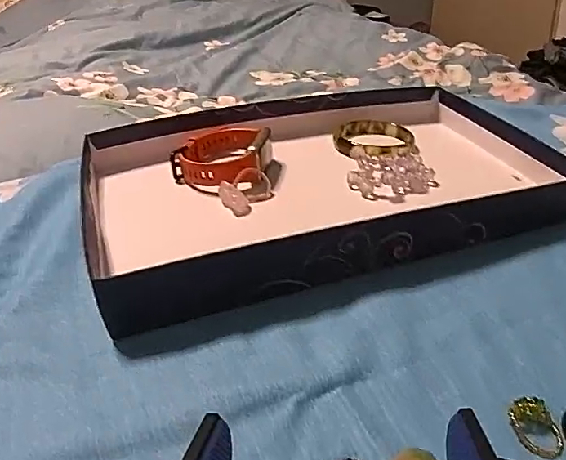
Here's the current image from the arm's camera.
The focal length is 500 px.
which one closer to camera, the spot at (380, 379) or the spot at (249, 114)? the spot at (380, 379)
which one closer to camera, the spot at (501, 350) or the spot at (51, 268)? the spot at (501, 350)
What is the distance between the camera and the spot at (341, 291) (mm)? 235 mm
How far off is the spot at (483, 213) from whoever took this picture (mm)? 253 mm
Give an estimate of the distance between the spot at (483, 213) and the spot at (541, 301). (in mm) 56 mm
Could you check if the spot at (541, 301) is closer to the camera than 400 mm? Answer yes or no. yes
